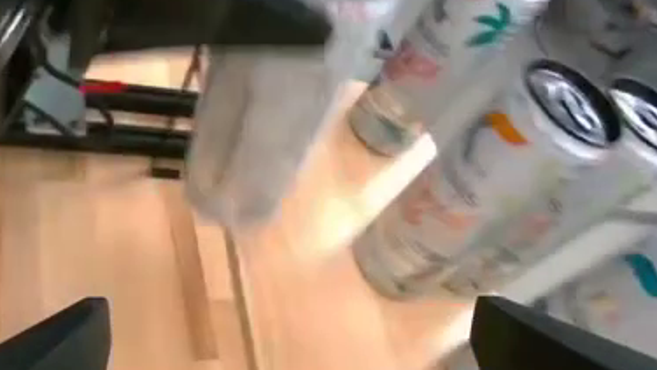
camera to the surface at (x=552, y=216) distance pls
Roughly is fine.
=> 330 mm
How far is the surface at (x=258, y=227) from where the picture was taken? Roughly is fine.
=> 275 mm
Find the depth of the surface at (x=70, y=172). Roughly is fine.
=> 474 mm
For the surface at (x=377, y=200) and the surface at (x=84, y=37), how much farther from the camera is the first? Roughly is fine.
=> 254 mm
